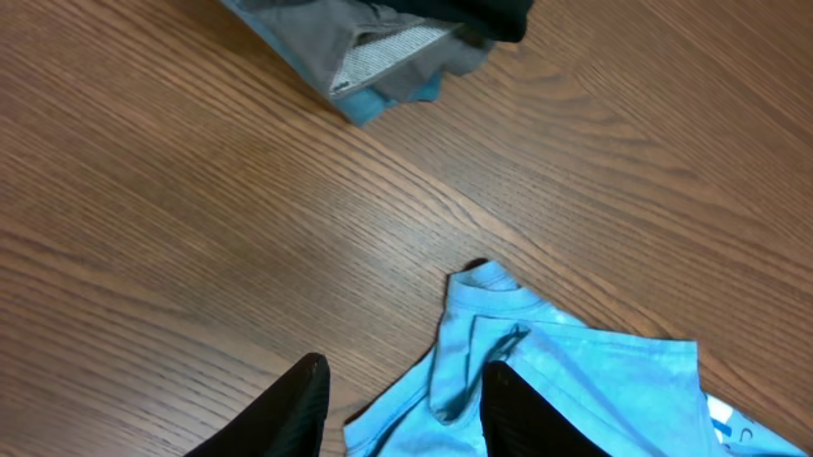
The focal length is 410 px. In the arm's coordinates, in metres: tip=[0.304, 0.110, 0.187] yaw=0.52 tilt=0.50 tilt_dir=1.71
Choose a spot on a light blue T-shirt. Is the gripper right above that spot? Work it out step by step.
Light blue T-shirt: pixel (616, 380)
Where the gripper would land: (350, 278)
Gap right in the image ≈ 0.209 m
Gap up in the image ≈ -0.083 m
Image right, in the arm's axes = (cos(yaw), sin(yaw)) = (cos(0.52), sin(0.52)) = (0.868, 0.497)
Image up, in the arm's axes = (-sin(yaw), cos(yaw)) = (-0.497, 0.868)
Move = gap right · image right + gap up · image up = 0.209 · (0.868, 0.497) + (-0.083) · (-0.497, 0.868) = (0.223, 0.032) m
Target = tip + move = (0.304, 0.110) + (0.223, 0.032) = (0.527, 0.142) m
Length of the move = √(0.223² + 0.032²) = 0.225 m
Lined up (within 0.02 m)? 0.225 ≥ 0.02, so no
